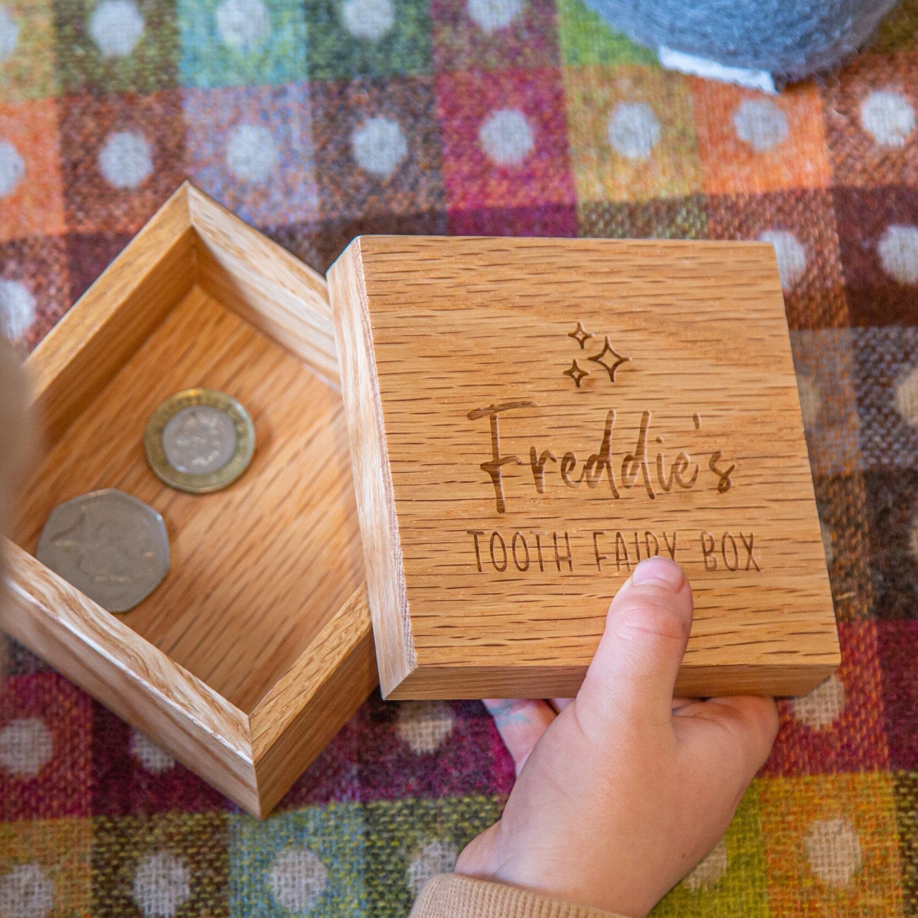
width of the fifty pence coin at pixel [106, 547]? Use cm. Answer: About 2.7 cm
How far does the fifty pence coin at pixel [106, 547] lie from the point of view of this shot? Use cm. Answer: About 31.0 cm
